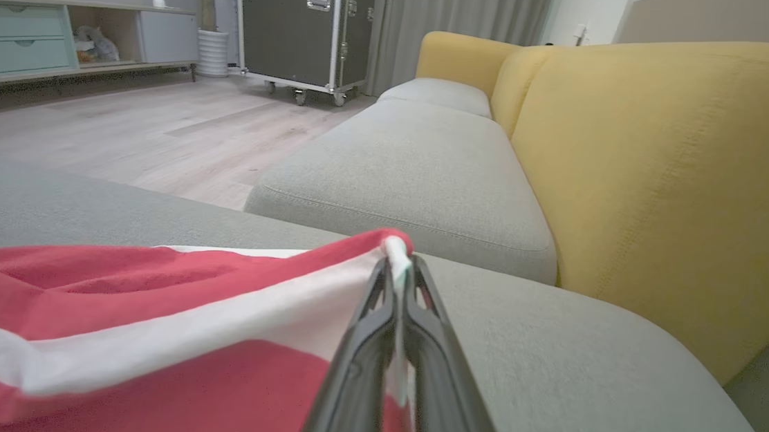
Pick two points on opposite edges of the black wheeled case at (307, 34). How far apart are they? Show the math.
True span ≈ 106.1 cm
Edge pixels: (240, 34), (371, 34)
Apparent span = 371 - 240 = 131 px
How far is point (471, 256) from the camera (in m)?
0.562
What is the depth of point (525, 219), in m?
0.620
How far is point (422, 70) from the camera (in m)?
2.584
